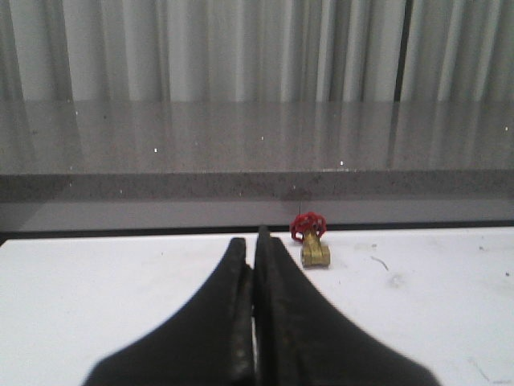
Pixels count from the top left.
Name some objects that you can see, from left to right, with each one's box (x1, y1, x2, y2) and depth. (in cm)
- gray curtain: [0, 0, 514, 101]; 108.6 cm
- brass valve with red handle: [290, 211, 330, 268]; 53.5 cm

